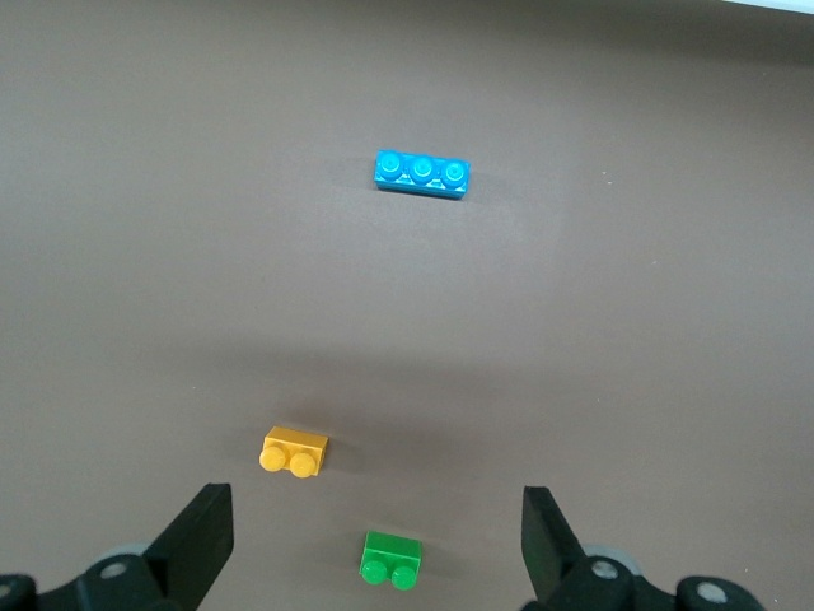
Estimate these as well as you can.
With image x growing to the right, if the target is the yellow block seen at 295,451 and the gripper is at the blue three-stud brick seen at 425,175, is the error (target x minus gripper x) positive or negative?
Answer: negative
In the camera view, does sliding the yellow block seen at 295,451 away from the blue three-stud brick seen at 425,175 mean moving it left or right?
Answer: left
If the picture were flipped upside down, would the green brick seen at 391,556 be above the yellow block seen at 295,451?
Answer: yes
